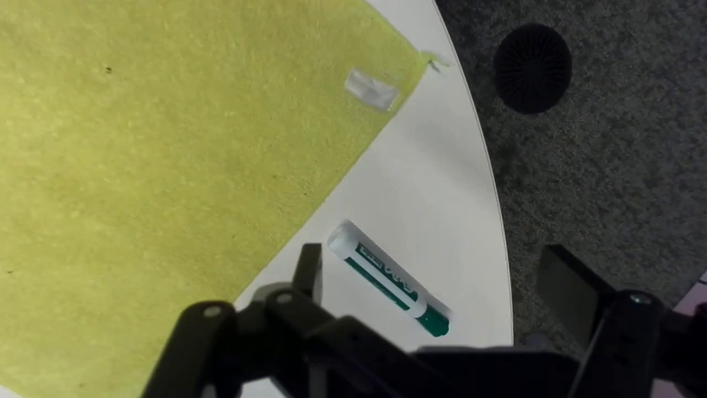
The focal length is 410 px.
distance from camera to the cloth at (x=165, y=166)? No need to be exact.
0.28 meters.

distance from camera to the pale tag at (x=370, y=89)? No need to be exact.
0.29 meters.

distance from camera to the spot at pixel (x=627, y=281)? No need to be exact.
1.25 meters.

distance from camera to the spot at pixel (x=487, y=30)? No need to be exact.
1.04 meters.

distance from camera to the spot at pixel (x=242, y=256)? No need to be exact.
0.30 meters.

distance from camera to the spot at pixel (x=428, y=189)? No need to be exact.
0.31 meters.

